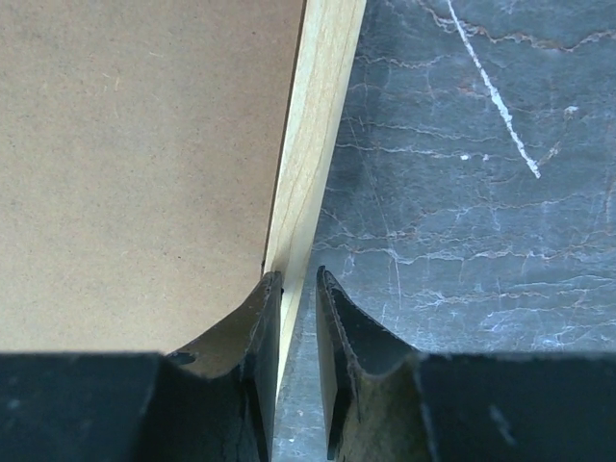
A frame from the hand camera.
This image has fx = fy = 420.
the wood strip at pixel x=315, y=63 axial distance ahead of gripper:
3.6 cm
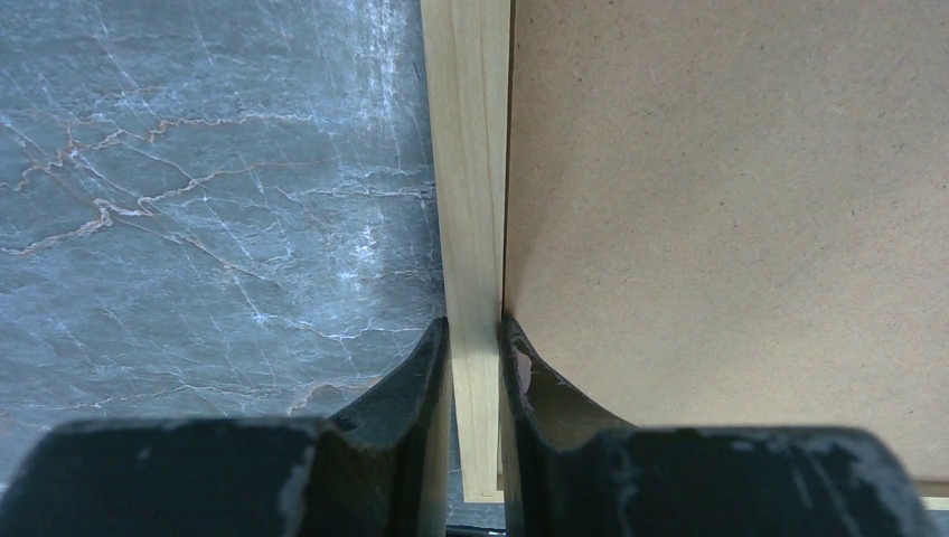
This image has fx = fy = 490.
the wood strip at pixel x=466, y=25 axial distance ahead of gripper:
1.3 cm
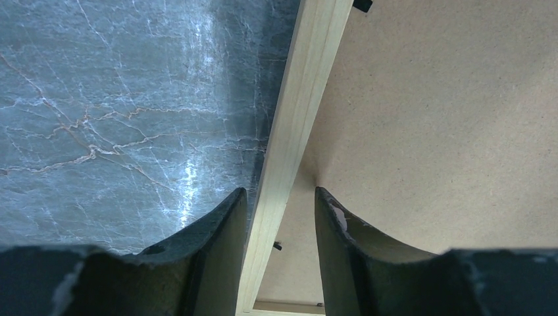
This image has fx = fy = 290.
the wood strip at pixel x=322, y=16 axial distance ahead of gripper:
1.8 cm
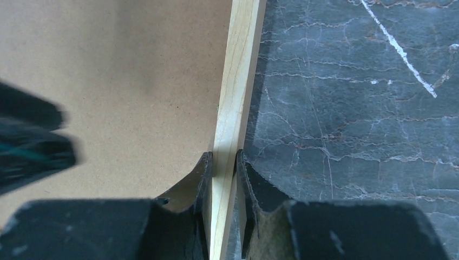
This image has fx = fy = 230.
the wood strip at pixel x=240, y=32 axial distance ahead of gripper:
4.6 cm
